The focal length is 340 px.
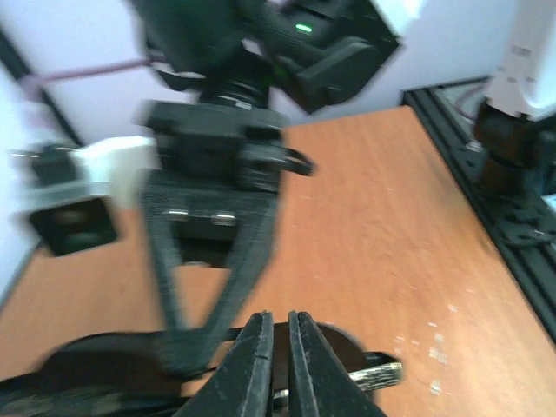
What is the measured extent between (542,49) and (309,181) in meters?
0.338

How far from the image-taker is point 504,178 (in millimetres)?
437

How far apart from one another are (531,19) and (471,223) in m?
0.245

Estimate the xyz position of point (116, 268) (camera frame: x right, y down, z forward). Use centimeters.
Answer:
(-24.2, 8.9, 51.7)

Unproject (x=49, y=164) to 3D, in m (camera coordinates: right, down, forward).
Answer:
(-0.106, -0.021, 0.158)

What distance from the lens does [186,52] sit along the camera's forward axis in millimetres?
187

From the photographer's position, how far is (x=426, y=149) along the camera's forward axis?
1.893ft

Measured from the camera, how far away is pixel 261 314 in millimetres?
89

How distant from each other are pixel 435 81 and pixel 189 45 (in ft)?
2.141

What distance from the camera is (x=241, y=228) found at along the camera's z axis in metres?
0.151

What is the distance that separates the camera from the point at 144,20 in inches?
7.05

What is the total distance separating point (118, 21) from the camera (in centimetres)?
58.8

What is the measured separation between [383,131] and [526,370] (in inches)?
16.92

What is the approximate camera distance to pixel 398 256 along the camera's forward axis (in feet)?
1.458

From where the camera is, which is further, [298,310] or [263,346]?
[298,310]

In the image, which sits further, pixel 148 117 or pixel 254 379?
pixel 148 117
